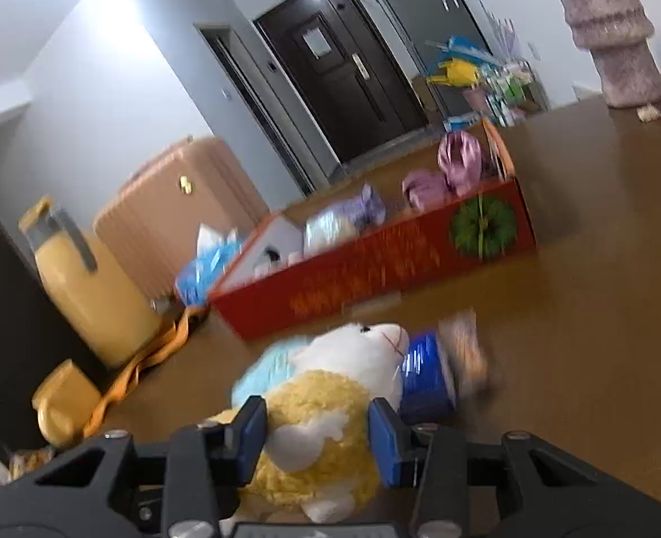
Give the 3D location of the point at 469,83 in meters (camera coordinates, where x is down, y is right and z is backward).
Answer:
(-1.148, 0.849, -2.321)

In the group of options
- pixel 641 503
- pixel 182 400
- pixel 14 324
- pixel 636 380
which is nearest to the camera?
pixel 641 503

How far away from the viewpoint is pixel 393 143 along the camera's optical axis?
469.8 cm

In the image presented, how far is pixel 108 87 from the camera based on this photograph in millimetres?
2693

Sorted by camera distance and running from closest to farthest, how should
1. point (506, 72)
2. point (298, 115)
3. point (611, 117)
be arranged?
point (611, 117)
point (506, 72)
point (298, 115)

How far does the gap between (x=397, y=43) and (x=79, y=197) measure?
3560 millimetres

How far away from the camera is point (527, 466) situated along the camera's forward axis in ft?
0.237

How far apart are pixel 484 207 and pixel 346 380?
22.1 centimetres

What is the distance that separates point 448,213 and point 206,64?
11.169ft

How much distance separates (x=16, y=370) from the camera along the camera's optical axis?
511 millimetres

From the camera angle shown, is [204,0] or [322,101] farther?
[322,101]

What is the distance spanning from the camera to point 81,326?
621 millimetres

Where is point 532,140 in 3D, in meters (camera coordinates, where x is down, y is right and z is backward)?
(-0.189, 0.287, -0.535)

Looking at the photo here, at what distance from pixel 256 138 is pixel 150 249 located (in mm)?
2851

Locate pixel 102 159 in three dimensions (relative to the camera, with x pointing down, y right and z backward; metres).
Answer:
(-0.929, -1.830, -3.001)

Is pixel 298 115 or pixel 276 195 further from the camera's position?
pixel 298 115

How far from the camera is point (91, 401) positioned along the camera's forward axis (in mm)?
527

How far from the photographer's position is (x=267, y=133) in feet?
12.196

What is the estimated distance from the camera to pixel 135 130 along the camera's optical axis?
9.318ft

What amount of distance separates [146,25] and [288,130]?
6.215 ft

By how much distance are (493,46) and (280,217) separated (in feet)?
8.139

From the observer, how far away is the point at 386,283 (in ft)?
1.216

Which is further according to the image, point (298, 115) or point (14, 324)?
point (298, 115)
